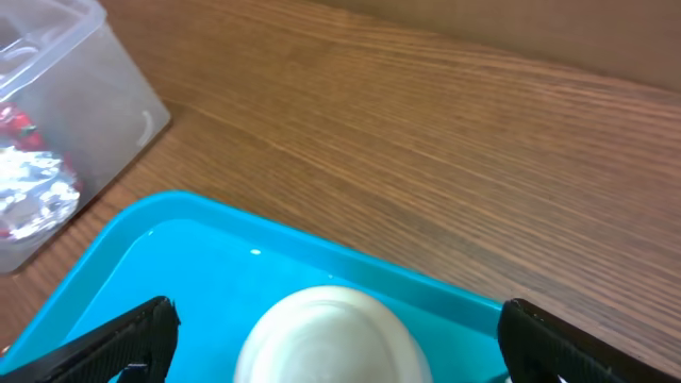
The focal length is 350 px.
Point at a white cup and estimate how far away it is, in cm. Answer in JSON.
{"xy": [324, 332], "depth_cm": 10.3}
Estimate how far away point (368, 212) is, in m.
0.22
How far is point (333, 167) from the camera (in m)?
0.24
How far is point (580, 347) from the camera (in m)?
0.07
